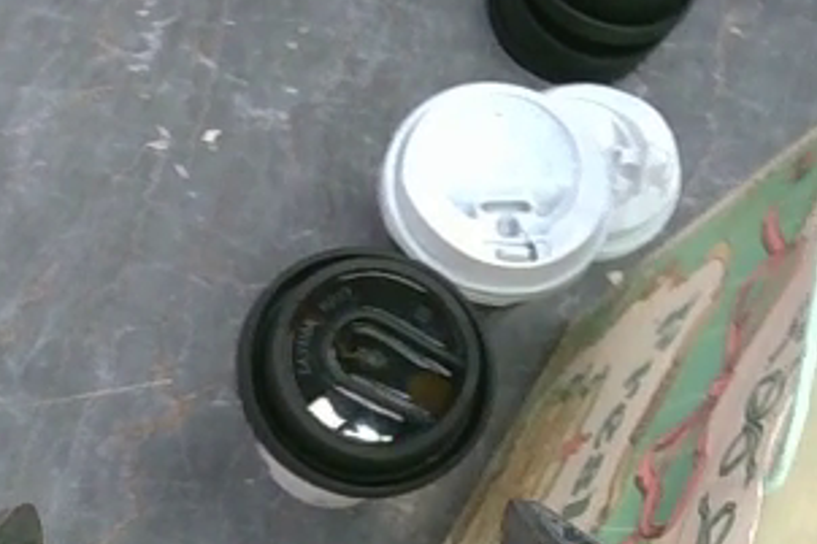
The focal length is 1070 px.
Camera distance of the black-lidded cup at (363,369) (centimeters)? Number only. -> 35.4
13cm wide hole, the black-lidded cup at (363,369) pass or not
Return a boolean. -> True
